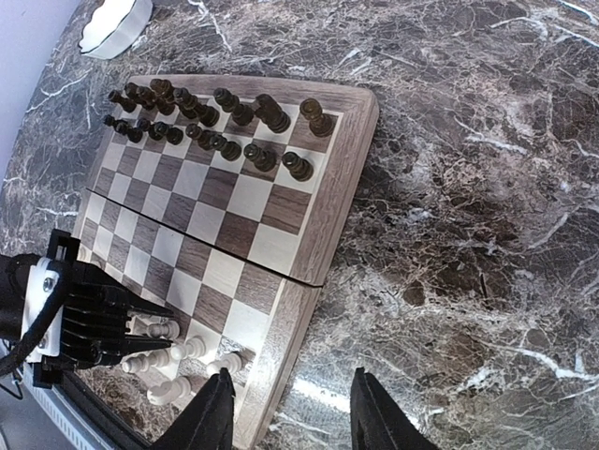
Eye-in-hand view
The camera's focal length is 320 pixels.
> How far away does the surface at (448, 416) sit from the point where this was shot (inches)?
approx. 7.1 inches
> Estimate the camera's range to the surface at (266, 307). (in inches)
approx. 8.5 inches
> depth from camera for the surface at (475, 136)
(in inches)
approx. 8.0 inches
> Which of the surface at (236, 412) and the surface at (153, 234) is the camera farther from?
the surface at (153, 234)
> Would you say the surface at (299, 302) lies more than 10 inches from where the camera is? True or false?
false
